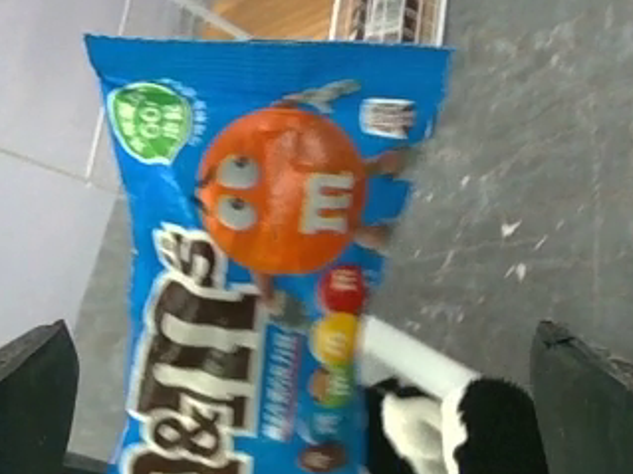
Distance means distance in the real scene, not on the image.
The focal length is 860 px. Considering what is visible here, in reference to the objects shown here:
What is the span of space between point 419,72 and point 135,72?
0.168 ft

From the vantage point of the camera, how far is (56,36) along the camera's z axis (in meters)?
0.858

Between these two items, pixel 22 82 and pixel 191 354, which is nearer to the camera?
pixel 191 354

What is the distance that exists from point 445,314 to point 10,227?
558 mm

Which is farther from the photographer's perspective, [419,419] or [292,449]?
[419,419]

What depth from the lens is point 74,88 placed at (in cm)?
87.7

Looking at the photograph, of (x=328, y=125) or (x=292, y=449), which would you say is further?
(x=292, y=449)

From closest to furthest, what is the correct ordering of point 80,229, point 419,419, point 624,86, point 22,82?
point 419,419
point 624,86
point 22,82
point 80,229

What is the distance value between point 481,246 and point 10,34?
0.580m

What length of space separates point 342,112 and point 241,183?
0.076 feet

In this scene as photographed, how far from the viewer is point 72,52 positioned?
2.850 feet

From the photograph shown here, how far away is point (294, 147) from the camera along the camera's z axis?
0.160 metres

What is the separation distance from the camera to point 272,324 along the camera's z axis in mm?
173

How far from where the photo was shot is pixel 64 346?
0.466 feet

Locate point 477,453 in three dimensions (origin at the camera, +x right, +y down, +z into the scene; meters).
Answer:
(0.048, 0.064, 0.255)

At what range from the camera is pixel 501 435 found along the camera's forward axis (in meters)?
0.253

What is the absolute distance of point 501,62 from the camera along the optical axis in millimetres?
474

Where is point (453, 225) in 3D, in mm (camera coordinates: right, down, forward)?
(74, -6, 468)

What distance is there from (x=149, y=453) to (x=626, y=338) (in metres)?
0.251

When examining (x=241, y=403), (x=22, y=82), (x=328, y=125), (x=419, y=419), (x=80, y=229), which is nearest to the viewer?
(x=328, y=125)

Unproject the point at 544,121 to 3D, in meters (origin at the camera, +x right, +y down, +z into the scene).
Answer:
(0.116, -0.059, 0.438)

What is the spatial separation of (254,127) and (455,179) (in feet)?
1.083

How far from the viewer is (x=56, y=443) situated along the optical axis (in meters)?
0.136
